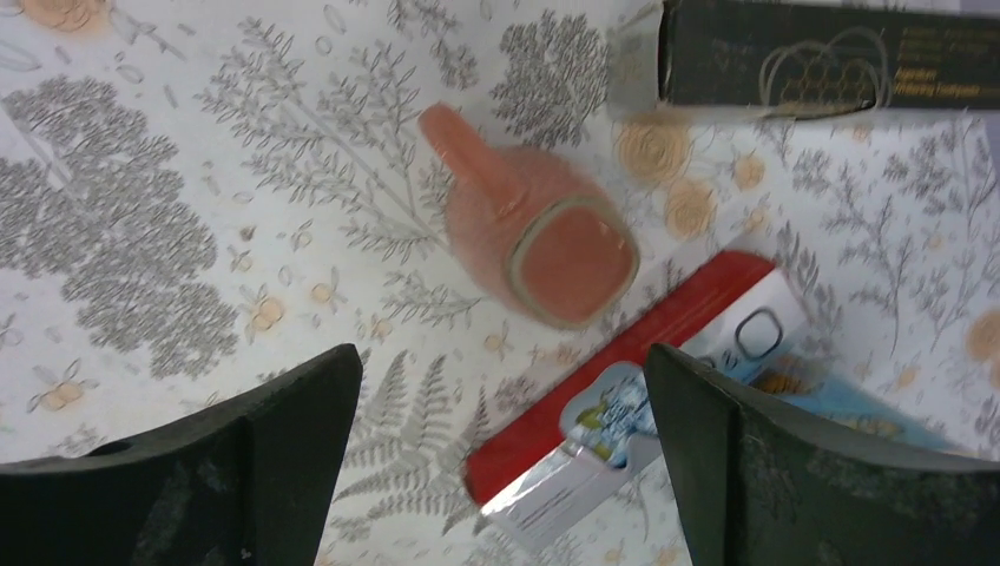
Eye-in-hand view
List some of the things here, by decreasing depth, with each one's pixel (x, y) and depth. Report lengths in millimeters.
- red and white box: [738, 314], 244 mm
- black box: [712, 59], 196 mm

